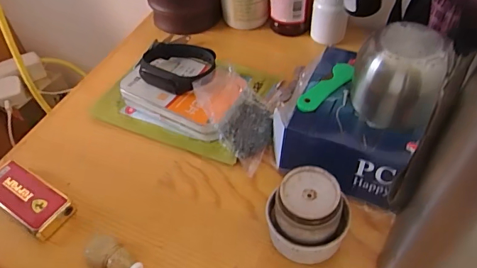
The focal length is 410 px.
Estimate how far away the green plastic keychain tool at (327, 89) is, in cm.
31.3
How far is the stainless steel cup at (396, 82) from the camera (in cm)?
27.5
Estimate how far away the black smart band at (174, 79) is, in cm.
36.4
